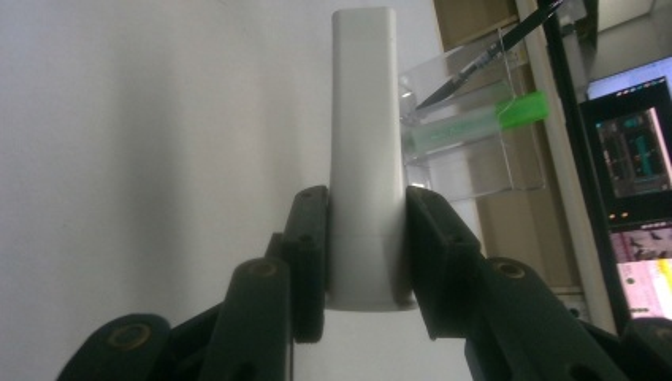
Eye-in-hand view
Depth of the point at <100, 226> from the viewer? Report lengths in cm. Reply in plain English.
The point at <100, 226> sits 11.8 centimetres from the camera.
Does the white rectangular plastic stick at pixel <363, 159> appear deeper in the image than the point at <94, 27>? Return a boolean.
False
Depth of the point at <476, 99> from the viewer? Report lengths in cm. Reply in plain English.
The point at <476, 99> is at a depth of 27.5 centimetres.
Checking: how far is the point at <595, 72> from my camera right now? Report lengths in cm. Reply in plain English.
The camera's distance to the point at <595, 72> comes out to 249.0 centimetres.
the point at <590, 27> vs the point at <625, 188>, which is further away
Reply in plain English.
Checking the point at <590, 27> against the point at <625, 188>, the farther from the camera turns out to be the point at <590, 27>.
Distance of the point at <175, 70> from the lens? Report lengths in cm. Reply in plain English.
The point at <175, 70> sits 15.3 centimetres from the camera.
